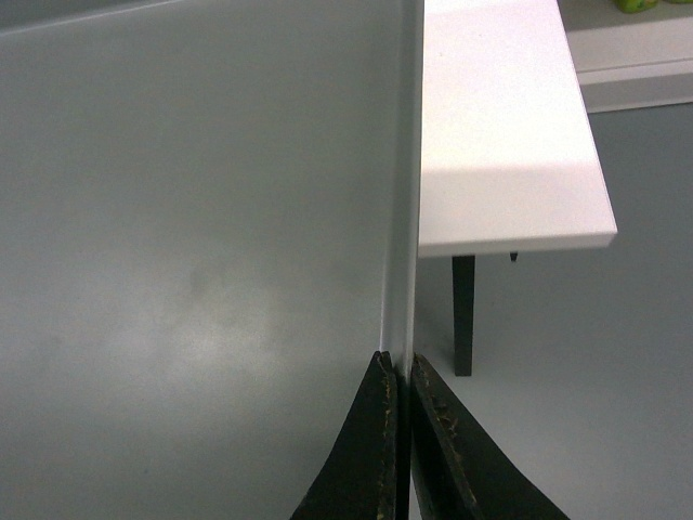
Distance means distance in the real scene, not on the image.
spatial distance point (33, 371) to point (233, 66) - 12 cm
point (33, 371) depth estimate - 13 cm
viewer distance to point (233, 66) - 15 cm
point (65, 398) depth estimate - 12 cm
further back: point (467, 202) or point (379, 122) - Point (467, 202)
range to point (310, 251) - 12 cm
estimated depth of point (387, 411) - 8 cm
